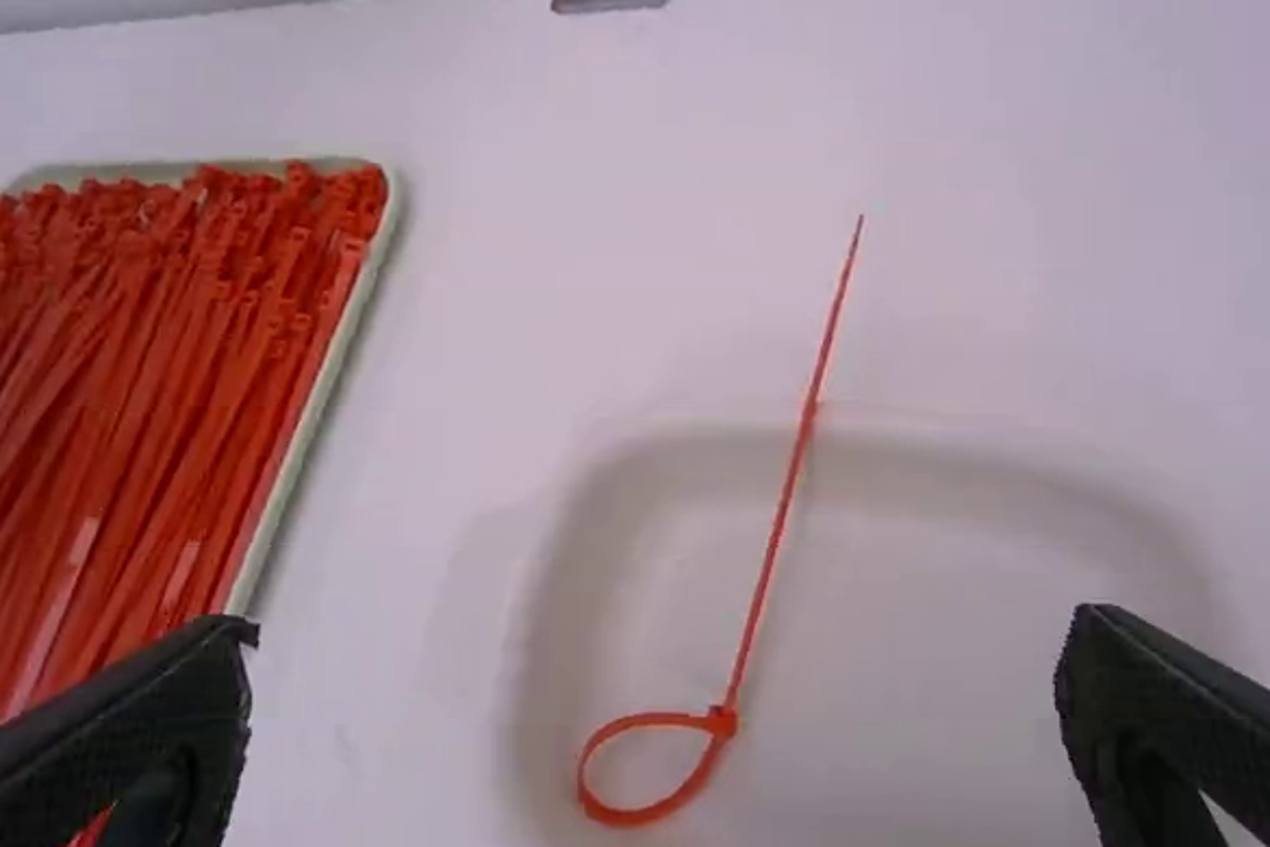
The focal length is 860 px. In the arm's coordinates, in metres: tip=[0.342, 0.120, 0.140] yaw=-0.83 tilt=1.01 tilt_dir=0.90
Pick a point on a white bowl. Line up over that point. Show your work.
White bowl: pixel (980, 685)
Spot straight below the gripper: (819, 773)
Error right in the image ≈ 0.047 m
Error up in the image ≈ 0.022 m
Image right, in the arm's axes = (cos(yaw), sin(yaw)) = (cos(-0.83), sin(-0.83)) = (0.675, -0.738)
Image up, in the arm's axes = (-sin(yaw), cos(yaw)) = (0.738, 0.675)
Move = error right × image right + error up × image up = 0.047 × (0.675, -0.738) + 0.022 × (0.738, 0.675) = (0.048, -0.020) m
Goal = tip + move = (0.342, 0.120) + (0.048, -0.020) = (0.390, 0.100) m
Distance to move = √(0.048² + (-0.020)²) = 0.052 m
Lined up before the move (within 0.02 m)? 0.052 ≥ 0.02, so no
